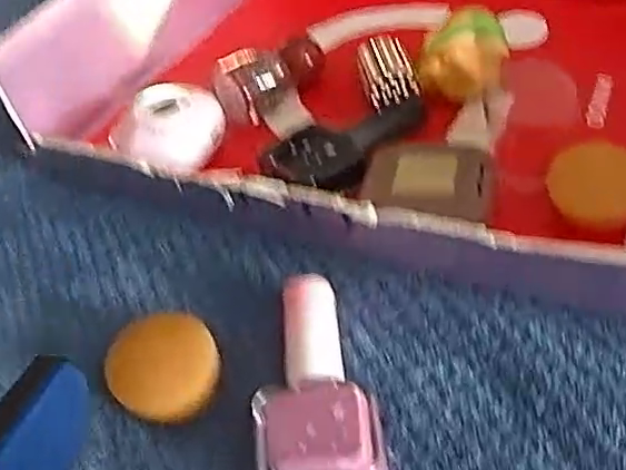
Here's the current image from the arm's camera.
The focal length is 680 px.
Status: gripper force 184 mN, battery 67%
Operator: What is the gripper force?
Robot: 184 mN
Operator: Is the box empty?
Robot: No, it holds several items.
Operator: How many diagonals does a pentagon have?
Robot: A pentagon has five diagonals.
Operator: Would the yellow-green toy @ (463, 50) go between two walls 2 centimetres apart? True or false?
Robot: false
Operator: Which would the camera see as farther away: the white round case @ (177, 126) or the box @ (477, 273)?
Robot: the white round case
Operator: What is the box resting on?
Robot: A blue, fabric-like surface
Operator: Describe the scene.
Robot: An open box with a red interior sits on a blue, textured surface and holds several small items, including a black brush and a round orange object. In front of it are a pink bottle with a pale cap and another round orange object. A blue and black shape shows at the lower left edge.
Operator: between the orange disc @ (162, 364) and the yellow-green toy @ (463, 50) which is further from camera
Robot: the yellow-green toy
